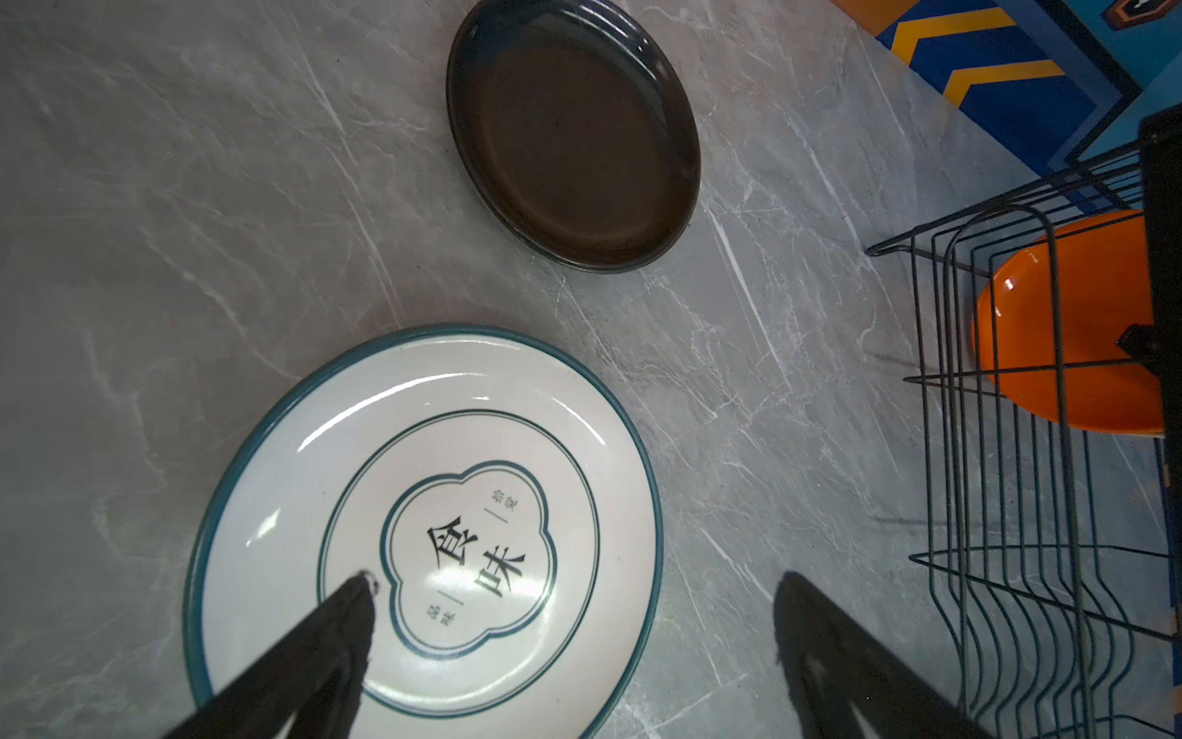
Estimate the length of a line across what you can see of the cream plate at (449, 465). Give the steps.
True span: about 17.8 cm
Opposite edges: (199, 532), (660, 532)
Span in the image = 660 - 199 = 461 px
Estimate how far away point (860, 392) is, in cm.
32.1
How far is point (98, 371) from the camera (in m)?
0.164
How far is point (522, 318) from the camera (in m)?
0.230
